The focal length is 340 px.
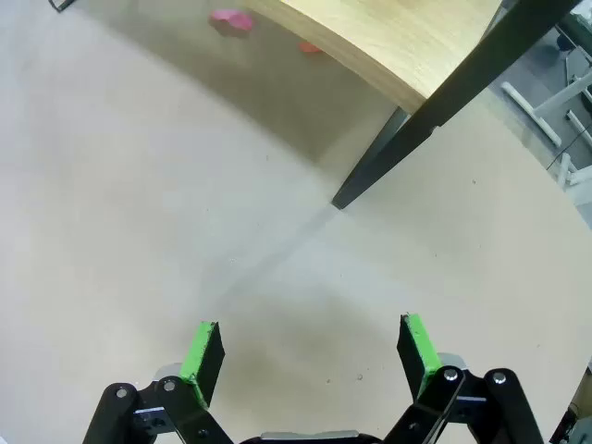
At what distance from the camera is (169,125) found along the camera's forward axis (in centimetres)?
26.2

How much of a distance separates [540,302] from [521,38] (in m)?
0.325

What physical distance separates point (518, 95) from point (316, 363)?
180.9cm

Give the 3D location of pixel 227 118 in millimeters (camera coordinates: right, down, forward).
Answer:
(-59, -96, 269)

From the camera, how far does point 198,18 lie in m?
0.283

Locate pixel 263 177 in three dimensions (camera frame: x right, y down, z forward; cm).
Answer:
(-2.7, -4.4, 26.5)

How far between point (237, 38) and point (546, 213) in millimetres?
378

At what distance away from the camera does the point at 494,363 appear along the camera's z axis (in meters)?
0.266

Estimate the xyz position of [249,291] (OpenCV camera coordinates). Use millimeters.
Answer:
(-36, 46, 250)

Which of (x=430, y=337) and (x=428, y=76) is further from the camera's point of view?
(x=430, y=337)

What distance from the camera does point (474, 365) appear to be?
10.38 inches

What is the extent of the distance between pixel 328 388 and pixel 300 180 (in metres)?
0.170

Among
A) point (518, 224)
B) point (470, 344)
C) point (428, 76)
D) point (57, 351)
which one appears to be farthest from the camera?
point (518, 224)

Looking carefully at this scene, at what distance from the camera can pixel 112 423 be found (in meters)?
0.069

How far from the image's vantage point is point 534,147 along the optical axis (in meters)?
1.371

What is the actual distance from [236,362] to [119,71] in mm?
284

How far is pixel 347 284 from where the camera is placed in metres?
0.260

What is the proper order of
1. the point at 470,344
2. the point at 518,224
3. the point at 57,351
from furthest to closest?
the point at 518,224 > the point at 470,344 > the point at 57,351

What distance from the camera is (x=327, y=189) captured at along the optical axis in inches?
10.63

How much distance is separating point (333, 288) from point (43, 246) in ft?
0.829

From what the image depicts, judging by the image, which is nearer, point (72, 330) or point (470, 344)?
point (72, 330)

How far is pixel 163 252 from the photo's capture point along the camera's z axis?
0.246 metres
